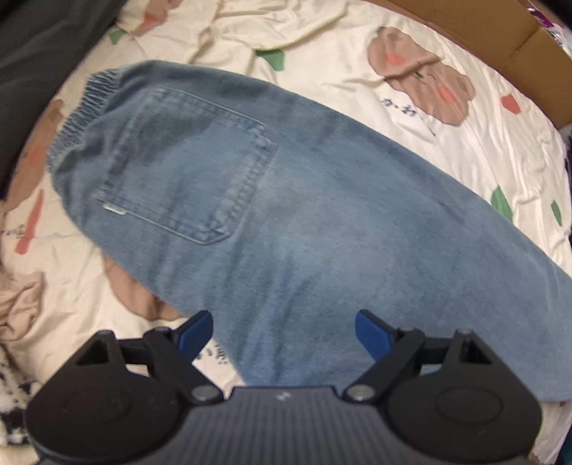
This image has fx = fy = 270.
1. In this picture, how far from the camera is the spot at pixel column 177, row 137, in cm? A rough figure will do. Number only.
24
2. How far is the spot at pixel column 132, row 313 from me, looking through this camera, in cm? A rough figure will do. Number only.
25
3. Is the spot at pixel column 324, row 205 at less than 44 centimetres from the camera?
yep
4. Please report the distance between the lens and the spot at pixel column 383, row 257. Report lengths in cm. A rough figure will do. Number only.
24
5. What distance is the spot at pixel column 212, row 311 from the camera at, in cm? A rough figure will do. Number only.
23
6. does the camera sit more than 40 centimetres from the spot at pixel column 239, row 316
nope
